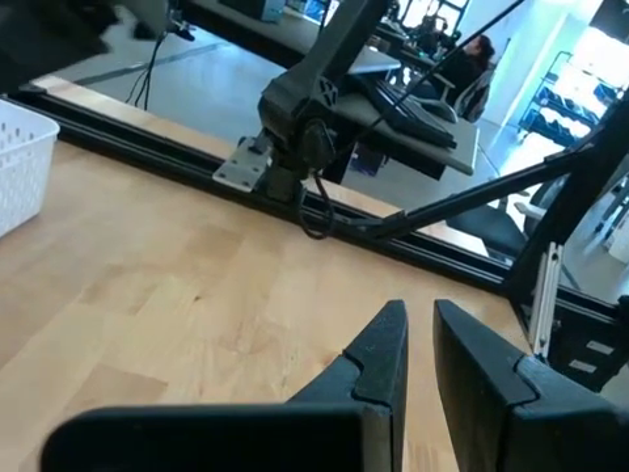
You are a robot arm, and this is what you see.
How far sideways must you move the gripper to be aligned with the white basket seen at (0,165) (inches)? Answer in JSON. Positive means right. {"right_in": -11.2}
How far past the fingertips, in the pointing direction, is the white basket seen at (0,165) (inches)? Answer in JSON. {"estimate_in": 8.2}
